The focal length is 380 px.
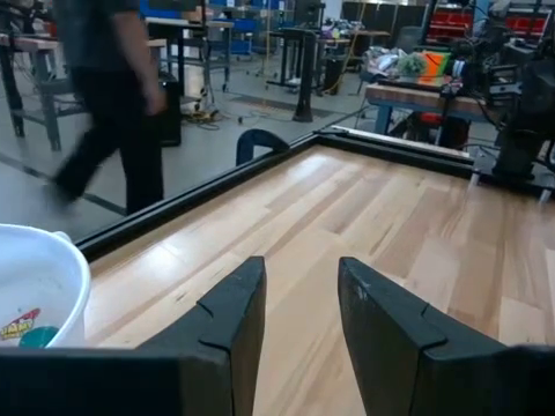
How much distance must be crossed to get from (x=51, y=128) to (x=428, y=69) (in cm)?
303.1

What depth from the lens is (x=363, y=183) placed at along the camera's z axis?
624 millimetres

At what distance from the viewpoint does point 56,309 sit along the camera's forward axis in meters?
0.212

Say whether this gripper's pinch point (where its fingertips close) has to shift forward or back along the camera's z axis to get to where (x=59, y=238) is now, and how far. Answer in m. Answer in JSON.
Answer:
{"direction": "forward", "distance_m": 0.089}

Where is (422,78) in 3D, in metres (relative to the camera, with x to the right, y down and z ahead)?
(0.721, -0.647, 1.870)

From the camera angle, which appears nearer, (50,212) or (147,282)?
(147,282)

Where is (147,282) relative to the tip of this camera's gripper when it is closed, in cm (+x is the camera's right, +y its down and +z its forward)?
(-13.3, 5.1, 24.5)

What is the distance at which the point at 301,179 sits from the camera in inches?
24.39

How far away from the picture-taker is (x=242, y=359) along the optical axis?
65 mm

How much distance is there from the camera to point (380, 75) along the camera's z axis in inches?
74.93

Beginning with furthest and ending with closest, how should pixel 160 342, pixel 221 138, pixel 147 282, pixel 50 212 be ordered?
1. pixel 221 138
2. pixel 50 212
3. pixel 147 282
4. pixel 160 342

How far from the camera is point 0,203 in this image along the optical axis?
2.283 meters

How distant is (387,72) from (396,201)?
1540 mm

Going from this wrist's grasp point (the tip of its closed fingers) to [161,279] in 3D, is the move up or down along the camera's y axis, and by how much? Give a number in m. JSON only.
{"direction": "down", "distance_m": 0.049}

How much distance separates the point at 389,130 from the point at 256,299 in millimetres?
1858

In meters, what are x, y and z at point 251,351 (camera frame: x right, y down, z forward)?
(-0.005, 0.029, 0.075)

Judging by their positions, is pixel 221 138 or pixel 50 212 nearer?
pixel 50 212

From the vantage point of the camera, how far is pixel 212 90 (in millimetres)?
5578

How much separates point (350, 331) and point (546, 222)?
1.905 ft

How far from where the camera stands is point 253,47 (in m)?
6.458

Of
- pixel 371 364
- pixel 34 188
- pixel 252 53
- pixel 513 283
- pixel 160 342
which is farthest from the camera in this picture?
pixel 252 53

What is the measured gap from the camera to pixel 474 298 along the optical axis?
0.370 m

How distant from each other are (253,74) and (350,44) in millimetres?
1735

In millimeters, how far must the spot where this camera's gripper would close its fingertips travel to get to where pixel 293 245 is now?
326

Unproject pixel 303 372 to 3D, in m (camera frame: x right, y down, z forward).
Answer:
(0.019, 0.123, 0.277)

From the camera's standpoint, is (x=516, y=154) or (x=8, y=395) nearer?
(x=8, y=395)

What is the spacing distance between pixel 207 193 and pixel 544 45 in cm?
48.0
